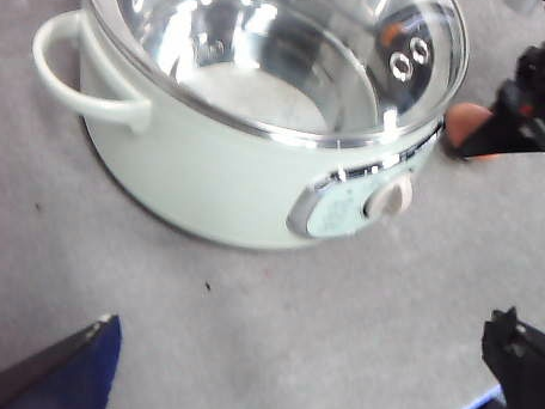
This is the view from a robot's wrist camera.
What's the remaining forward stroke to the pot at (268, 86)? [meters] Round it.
Approx. 0.36 meters.
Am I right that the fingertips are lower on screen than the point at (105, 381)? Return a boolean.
False.
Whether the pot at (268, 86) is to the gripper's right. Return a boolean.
false
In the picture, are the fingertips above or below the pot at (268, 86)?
In the picture, the fingertips are below the pot at (268, 86).
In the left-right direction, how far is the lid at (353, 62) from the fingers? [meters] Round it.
Just about 0.04 meters right.
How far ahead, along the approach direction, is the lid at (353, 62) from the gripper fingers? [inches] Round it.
14 inches from the fingertips.
